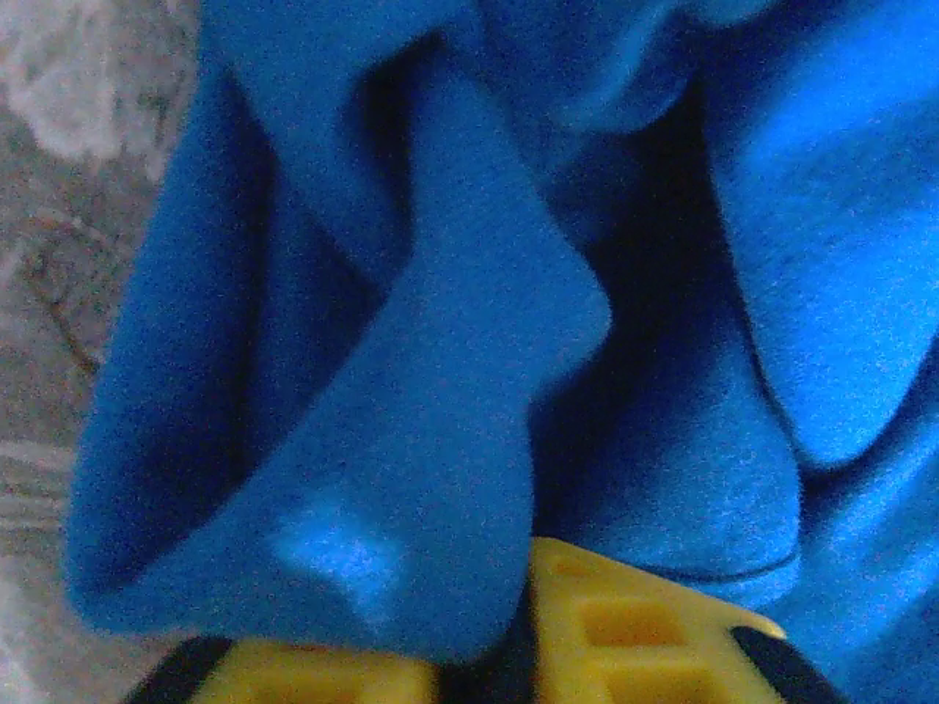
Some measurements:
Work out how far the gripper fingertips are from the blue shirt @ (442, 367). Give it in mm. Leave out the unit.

54

